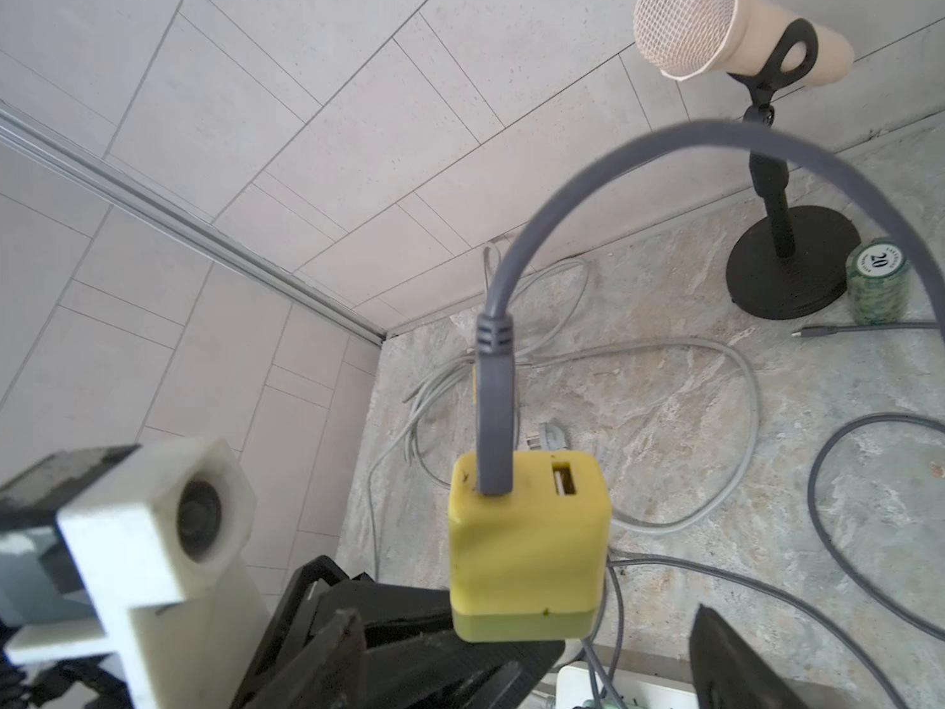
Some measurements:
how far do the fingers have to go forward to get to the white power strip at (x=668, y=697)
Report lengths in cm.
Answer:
About 14.3 cm
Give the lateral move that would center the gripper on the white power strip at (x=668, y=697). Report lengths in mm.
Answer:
Right 120 mm
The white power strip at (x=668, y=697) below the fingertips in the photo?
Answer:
Yes
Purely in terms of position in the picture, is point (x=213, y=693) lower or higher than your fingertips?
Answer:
Lower
